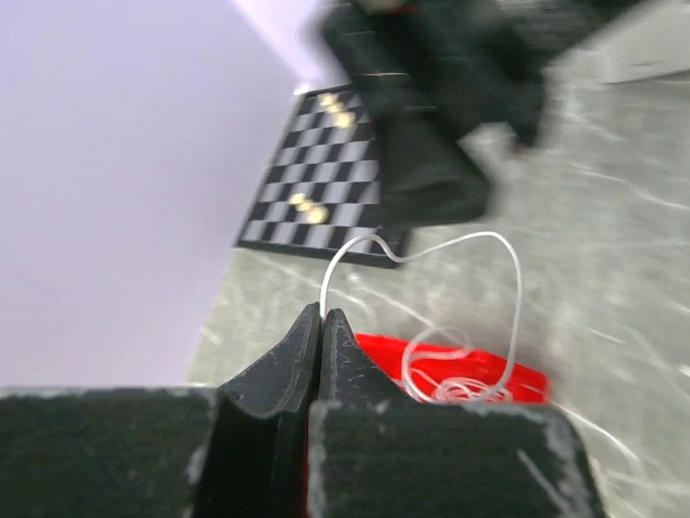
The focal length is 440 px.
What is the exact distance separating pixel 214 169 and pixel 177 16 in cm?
23.3

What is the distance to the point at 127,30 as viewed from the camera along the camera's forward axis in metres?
0.61

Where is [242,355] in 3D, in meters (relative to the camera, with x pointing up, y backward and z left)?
(-0.141, -0.635, 0.149)

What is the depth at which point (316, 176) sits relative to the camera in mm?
685

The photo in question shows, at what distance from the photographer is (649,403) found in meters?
0.35

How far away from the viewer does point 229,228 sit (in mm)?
757

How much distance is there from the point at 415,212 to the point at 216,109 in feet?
2.00

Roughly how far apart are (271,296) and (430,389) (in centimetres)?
30.8

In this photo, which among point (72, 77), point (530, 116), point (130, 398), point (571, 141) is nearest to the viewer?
point (130, 398)

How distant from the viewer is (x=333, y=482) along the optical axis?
30 millimetres

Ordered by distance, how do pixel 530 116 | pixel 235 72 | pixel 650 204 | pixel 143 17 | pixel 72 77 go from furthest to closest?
pixel 235 72, pixel 143 17, pixel 72 77, pixel 650 204, pixel 530 116

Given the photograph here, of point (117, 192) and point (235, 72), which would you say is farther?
point (235, 72)

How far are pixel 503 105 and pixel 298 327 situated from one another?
0.12 meters

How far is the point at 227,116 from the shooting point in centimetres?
74.3

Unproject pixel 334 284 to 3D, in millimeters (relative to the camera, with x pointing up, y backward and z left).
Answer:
(-34, -597, 14)

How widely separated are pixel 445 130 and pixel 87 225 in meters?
0.56

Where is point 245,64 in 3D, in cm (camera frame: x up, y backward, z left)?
(34.0, -76.7, 17.3)

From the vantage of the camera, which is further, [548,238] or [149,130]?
[149,130]

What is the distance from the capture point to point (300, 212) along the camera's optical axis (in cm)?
66.8

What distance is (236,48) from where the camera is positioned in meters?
0.75

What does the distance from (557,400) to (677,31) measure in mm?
372

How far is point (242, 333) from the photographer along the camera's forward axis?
65.5 centimetres
